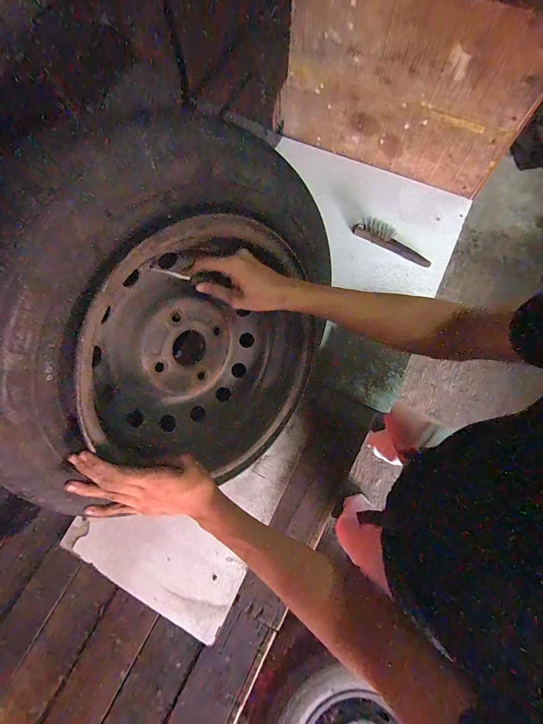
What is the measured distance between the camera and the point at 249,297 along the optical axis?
17.05 inches

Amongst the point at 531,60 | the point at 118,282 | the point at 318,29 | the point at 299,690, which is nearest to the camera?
the point at 118,282

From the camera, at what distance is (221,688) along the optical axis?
0.579m

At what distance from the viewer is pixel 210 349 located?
1.783 ft

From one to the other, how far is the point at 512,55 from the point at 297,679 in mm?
1501

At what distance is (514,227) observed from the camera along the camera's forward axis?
164.2 cm

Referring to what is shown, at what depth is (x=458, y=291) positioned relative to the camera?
149.1 centimetres

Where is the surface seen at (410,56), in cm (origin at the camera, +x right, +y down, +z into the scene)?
(28.2, -61.7, 64.3)

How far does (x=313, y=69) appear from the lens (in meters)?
0.747

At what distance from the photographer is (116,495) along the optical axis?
362 mm

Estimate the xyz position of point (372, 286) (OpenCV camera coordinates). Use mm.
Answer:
(251, -187, 789)

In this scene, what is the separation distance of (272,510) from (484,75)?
955 millimetres

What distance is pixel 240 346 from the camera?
0.618 metres

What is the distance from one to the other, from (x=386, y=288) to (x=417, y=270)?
8.8cm

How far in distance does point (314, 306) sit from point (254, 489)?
0.415 meters

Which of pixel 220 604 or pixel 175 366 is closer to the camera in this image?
pixel 175 366

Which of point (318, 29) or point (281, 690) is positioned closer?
point (318, 29)

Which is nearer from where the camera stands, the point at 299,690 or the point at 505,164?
the point at 299,690

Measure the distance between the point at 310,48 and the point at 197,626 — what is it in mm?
1210

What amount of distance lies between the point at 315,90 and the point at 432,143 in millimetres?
313

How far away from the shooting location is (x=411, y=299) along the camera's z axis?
1.400 ft

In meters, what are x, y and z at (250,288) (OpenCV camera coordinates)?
(-0.028, -0.098, 0.426)

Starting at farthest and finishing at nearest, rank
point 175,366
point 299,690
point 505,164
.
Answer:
point 505,164 → point 299,690 → point 175,366
